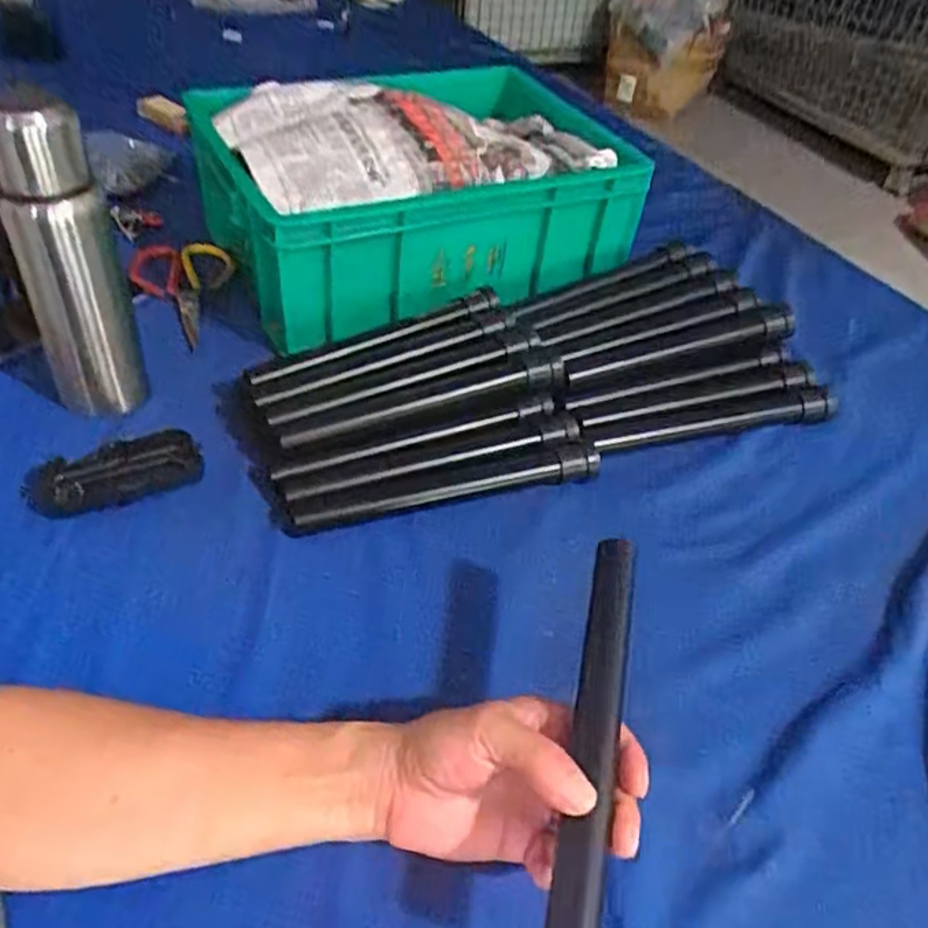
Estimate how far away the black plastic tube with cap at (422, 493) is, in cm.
61.6
